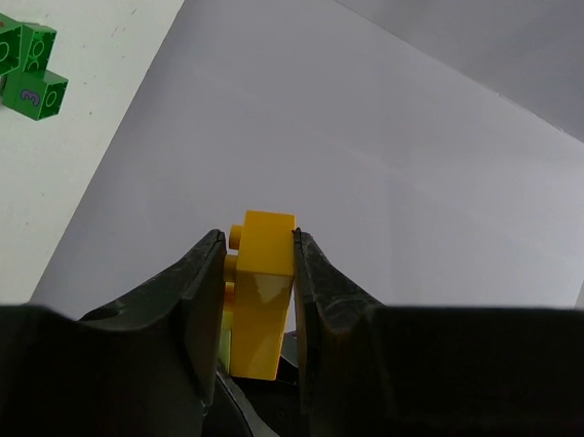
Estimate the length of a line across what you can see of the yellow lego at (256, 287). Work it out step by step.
Real size: about 6.4 cm
Edge pixels: (248, 376), (264, 212)
Apparent size = sqrt((264 - 248)^2 + (376 - 212)^2) = 165 px
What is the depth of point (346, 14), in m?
0.77
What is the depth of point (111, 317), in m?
0.07
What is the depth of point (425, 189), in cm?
77.7
